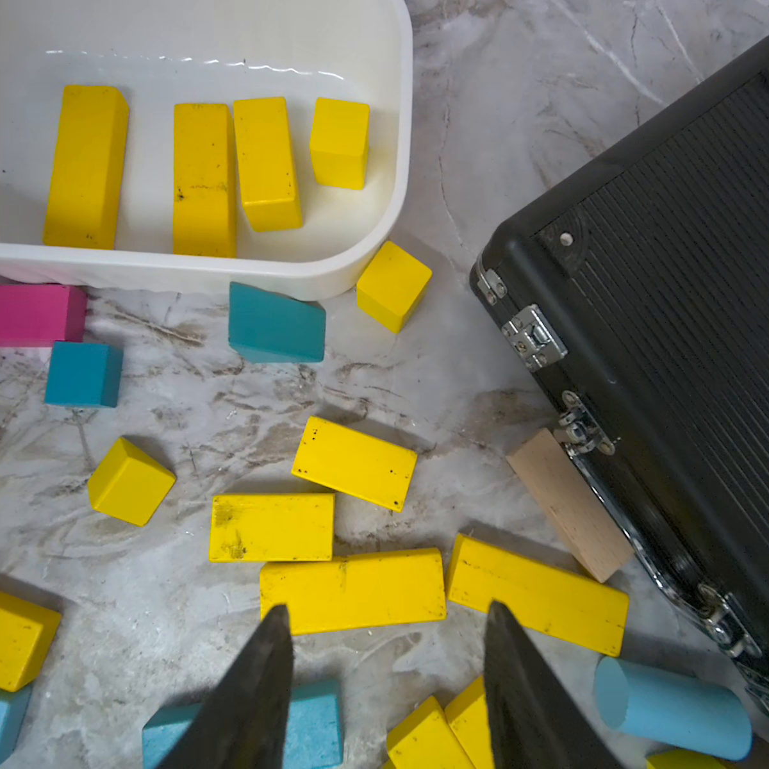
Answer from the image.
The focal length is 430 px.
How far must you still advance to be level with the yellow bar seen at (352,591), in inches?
In the gripper's forward direction, the gap from the tips to the yellow bar seen at (352,591) measures 3.3in.

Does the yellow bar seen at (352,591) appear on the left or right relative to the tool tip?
To center on the yellow bar seen at (352,591), the arm must translate left.

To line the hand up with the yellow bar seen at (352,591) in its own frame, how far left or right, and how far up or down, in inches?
To line the gripper up with the yellow bar seen at (352,591) in its own frame, it should move 0.8in left and 3.7in down.

